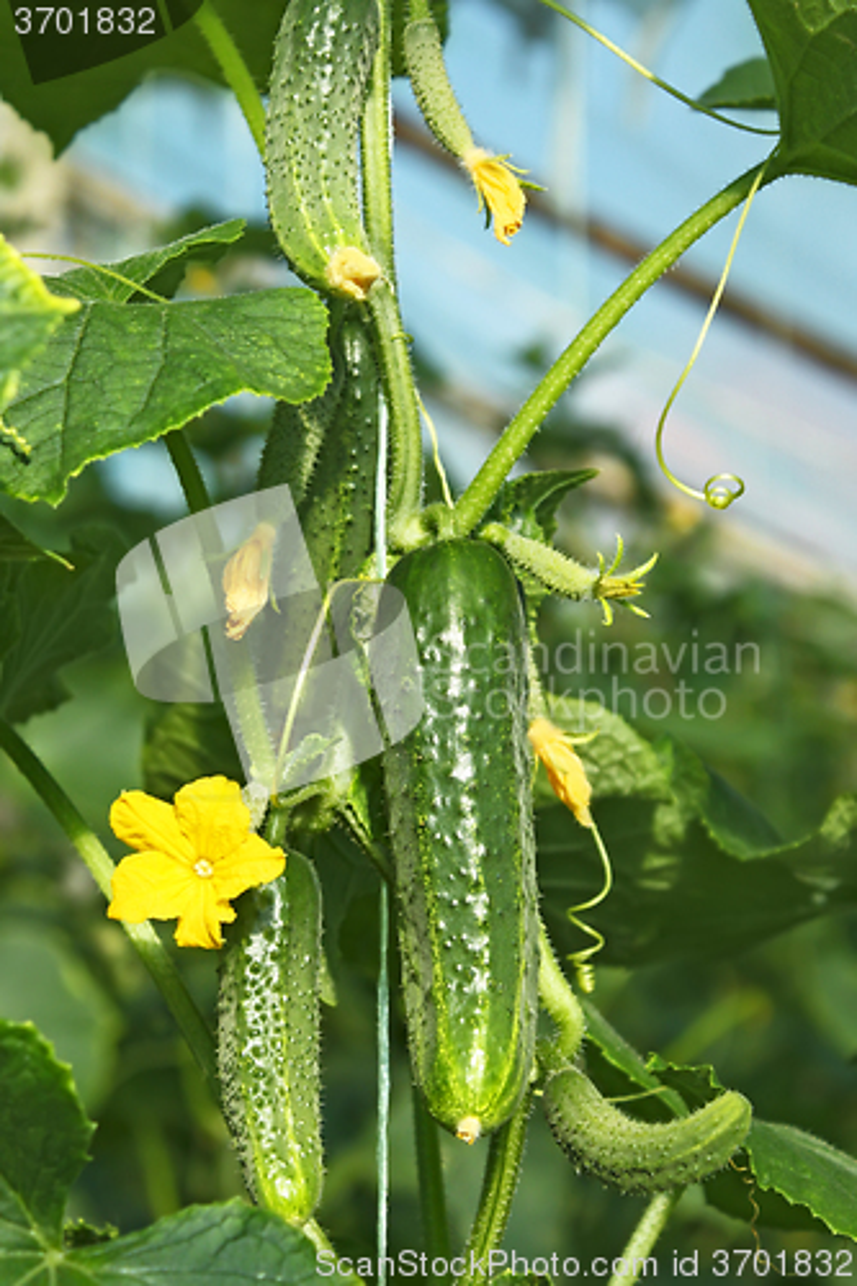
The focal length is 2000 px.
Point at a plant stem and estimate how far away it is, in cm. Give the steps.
Location: (590, 345)
Edges: (454, 520), (763, 163)
Size in pixels = √((763 - 454)² + (520 - 163)²) = 472 px
Physical size ≈ 9.5 cm
Distance = focal length · physical size / size in pixels = 2000 · 9.5 / 472 = 40.3 cm
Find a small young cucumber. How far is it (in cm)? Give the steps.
Location: (467, 839)
Edges: (461, 541), (472, 1138)
Size in pixels = √((472 - 461)² + (1138 - 541)²) = 597 px
Physical size ≈ 11.2 cm
Distance = focal length · physical size / size in pixels = 2000 · 11.2 / 597 = 37.5 cm
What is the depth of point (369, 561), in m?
0.407
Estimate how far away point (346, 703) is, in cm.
40.1
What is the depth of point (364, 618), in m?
0.398
